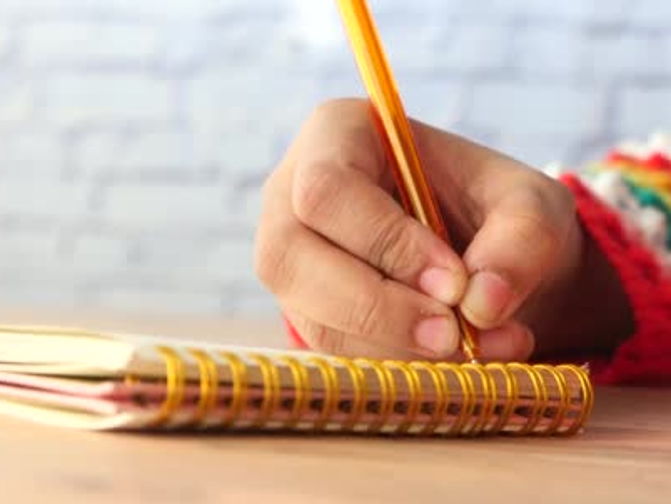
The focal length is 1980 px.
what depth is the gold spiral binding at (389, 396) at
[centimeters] 46.5 cm
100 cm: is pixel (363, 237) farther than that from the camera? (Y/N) N
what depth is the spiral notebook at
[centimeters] 45.1 cm
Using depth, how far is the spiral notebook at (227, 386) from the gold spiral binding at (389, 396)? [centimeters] 4.0 cm
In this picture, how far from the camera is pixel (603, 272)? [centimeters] 63.8 cm
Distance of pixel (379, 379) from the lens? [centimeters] 46.4 cm
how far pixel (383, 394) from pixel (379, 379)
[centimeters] 0.4 cm
